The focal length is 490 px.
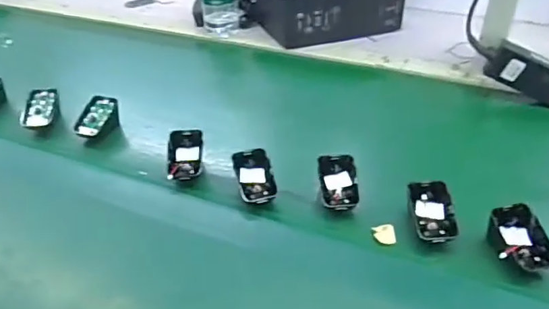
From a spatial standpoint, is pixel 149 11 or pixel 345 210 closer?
pixel 345 210

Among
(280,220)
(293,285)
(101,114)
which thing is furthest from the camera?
(101,114)

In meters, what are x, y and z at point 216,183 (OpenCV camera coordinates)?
(-0.073, 0.037, 0.604)

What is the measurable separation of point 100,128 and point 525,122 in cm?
64.7

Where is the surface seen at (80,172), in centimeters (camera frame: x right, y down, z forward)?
(-25.4, 2.3, 62.8)

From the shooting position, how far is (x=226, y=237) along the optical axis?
52.7 cm

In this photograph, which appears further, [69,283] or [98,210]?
[98,210]

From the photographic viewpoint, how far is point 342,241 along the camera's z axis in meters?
0.518

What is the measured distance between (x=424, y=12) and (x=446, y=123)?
203mm

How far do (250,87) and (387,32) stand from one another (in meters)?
0.299

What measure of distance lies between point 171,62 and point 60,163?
0.429 m

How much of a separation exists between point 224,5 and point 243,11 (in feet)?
0.166

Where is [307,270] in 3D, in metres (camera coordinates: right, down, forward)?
(0.033, 0.116, 0.482)

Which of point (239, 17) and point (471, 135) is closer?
point (471, 135)

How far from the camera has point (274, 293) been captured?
0.471 metres

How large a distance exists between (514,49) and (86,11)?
848mm

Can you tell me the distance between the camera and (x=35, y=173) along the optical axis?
0.627 metres

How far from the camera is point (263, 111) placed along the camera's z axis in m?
1.061

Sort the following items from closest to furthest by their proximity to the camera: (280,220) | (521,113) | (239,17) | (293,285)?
(293,285)
(280,220)
(521,113)
(239,17)

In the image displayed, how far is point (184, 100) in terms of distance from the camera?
3.412ft

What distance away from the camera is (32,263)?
0.512m

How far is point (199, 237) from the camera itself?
0.534 meters

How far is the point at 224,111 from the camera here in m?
1.061
